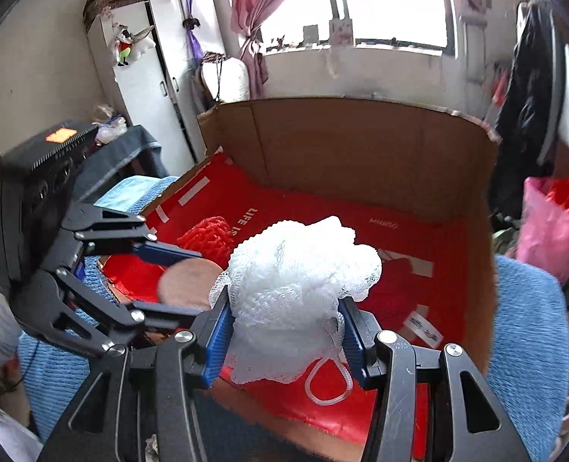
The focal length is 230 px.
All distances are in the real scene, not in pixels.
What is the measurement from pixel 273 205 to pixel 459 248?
24.7 centimetres

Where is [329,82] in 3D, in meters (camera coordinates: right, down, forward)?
(0.340, -1.111, 1.492)

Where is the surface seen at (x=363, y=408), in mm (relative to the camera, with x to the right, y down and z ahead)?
(60, 135, 133)

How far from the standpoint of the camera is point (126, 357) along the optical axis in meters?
0.060

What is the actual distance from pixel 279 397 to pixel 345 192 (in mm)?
249

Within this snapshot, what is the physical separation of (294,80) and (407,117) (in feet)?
5.947

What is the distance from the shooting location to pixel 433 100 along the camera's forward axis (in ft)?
3.785

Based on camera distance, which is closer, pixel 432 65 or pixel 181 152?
pixel 432 65

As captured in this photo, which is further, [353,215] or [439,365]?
[353,215]

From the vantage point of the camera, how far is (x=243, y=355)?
0.108 m

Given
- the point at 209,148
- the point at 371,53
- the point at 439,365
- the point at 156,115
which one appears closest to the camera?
the point at 439,365

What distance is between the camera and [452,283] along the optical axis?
187 mm

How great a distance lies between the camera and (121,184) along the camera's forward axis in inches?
21.75

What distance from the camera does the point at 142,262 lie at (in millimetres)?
256

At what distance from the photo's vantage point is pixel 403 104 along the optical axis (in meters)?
0.184

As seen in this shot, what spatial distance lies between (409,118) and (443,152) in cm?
5.0

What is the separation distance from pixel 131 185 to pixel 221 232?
1.524 ft

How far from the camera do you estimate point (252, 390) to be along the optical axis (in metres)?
0.156

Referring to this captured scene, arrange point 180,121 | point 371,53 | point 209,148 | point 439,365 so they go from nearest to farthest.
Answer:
point 439,365
point 209,148
point 371,53
point 180,121

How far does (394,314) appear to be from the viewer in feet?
0.532

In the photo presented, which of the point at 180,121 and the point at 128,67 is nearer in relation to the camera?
the point at 128,67

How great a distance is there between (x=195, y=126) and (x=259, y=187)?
5.482 ft

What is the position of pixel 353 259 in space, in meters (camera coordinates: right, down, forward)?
(0.034, 0.014, 0.112)
